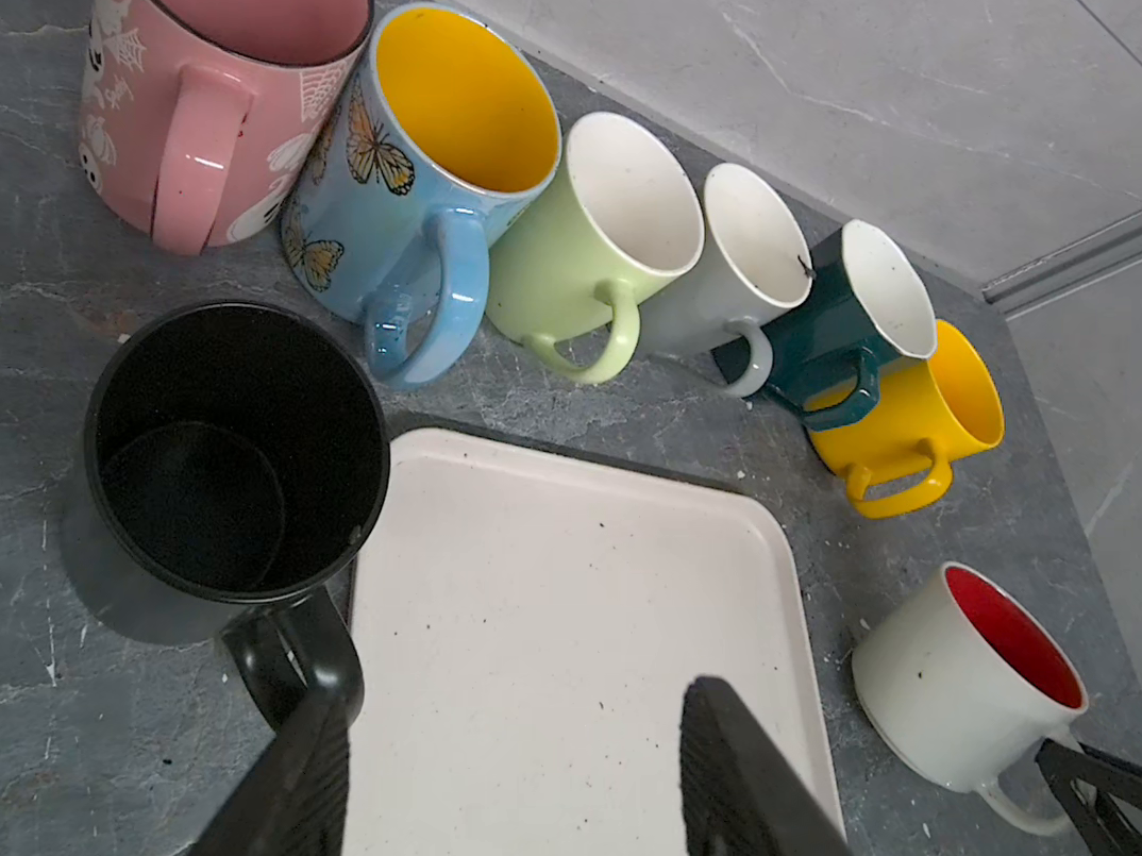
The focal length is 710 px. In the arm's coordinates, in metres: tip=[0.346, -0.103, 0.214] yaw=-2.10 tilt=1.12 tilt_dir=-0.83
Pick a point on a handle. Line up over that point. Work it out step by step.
Handle: pixel (211, 107)
Spot straight below the gripper: (192, 788)
Gap right in the image ≈ -0.054 m (measured parallel to the ground, though from here the point appears right of the landing spot)
Gap up in the image ≈ 0.160 m
Image right, in the arm's axes = (cos(yaw), sin(yaw)) = (cos(-2.10), sin(-2.10)) = (-0.505, -0.863)
Image up, in the arm's axes = (-sin(yaw), cos(yaw)) = (0.863, -0.505)
Move = gap right × image right + gap up × image up = -0.054 × (-0.505, -0.863) + 0.160 × (0.863, -0.505) = (0.165, -0.034) m
Target = tip + move = (0.346, -0.103) + (0.165, -0.034) = (0.511, -0.137) m
Length of the move = √(0.165² + (-0.034)²) = 0.168 m
Lined up before moving (within 0.02 m)? 0.168 ≥ 0.02, so no
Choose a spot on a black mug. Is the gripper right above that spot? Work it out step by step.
Black mug: pixel (232, 471)
Spot straight below the gripper: (192, 788)
Gap right in the image ≈ -0.009 m (measured parallel to the ground, though from here the point appears right of the landing spot)
Gap up in the image ≈ 0.099 m
Image right, in the arm's axes = (cos(yaw), sin(yaw)) = (cos(-2.10), sin(-2.10)) = (-0.505, -0.863)
Image up, in the arm's axes = (-sin(yaw), cos(yaw)) = (0.863, -0.505)
Move = gap right × image right + gap up × image up = -0.009 × (-0.505, -0.863) + 0.099 × (0.863, -0.505) = (0.090, -0.042) m
Target = tip + move = (0.346, -0.103) + (0.090, -0.042) = (0.436, -0.145) m
Length of the move = √(0.090² + (-0.042)²) = 0.099 m
Lined up (within 0.02 m)? 0.099 ≥ 0.02, so no
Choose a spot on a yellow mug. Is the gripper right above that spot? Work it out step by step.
Yellow mug: pixel (934, 422)
Spot straight below the gripper: (192, 788)
Gap right in the image ≈ 0.369 m
Gap up in the image ≈ 0.177 m
Image right, in the arm's axes = (cos(yaw), sin(yaw)) = (cos(-2.10), sin(-2.10)) = (-0.505, -0.863)
Image up, in the arm's axes = (-sin(yaw), cos(yaw)) = (0.863, -0.505)
Move = gap right × image right + gap up × image up = 0.369 × (-0.505, -0.863) + 0.177 × (0.863, -0.505) = (-0.034, -0.408) m
Target = tip + move = (0.346, -0.103) + (-0.034, -0.408) = (0.312, -0.511) m
Length of the move = √((-0.034)² + (-0.408)²) = 0.409 m
Lined up (within 0.02 m)? 0.409 ≥ 0.02, so no
